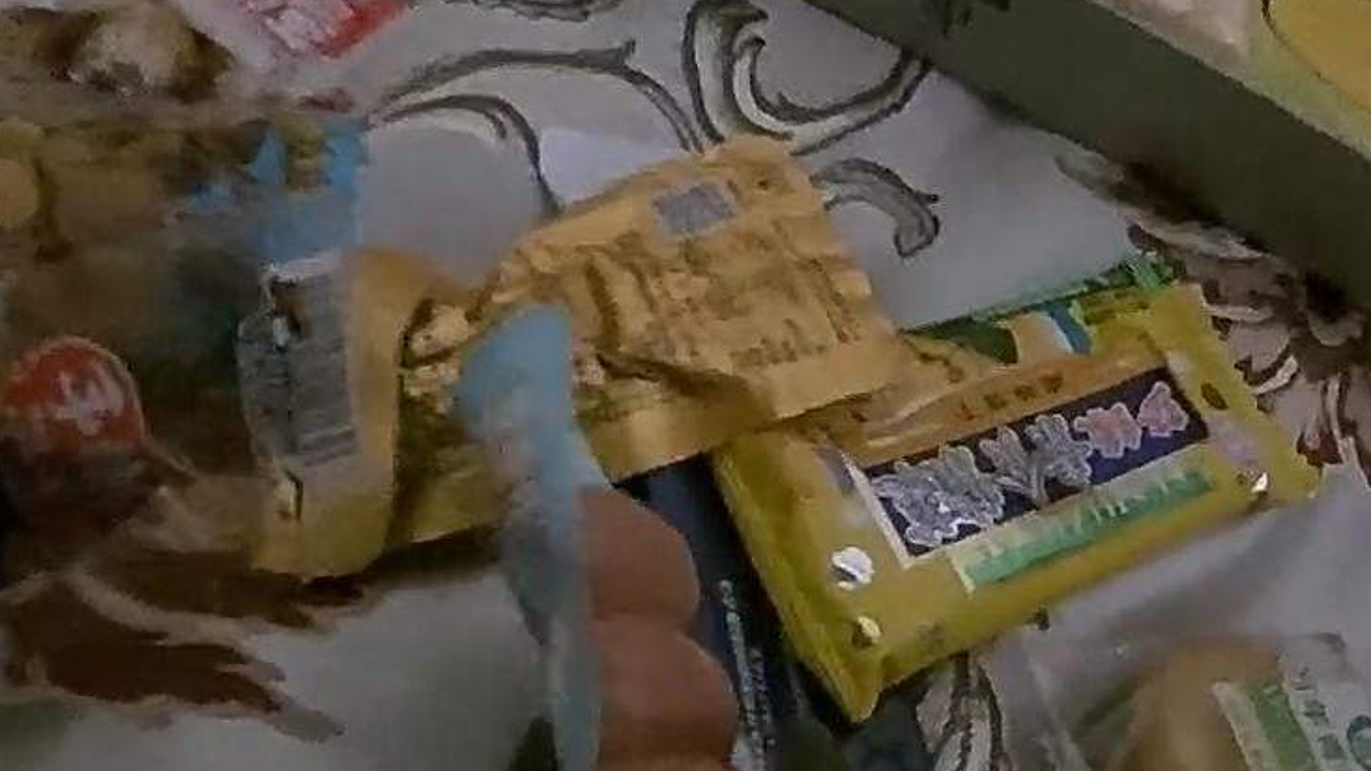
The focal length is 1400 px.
To pick up the gold packet at (x=1072, y=431), how wide is it across, in cm? Return JSON.
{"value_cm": 5}
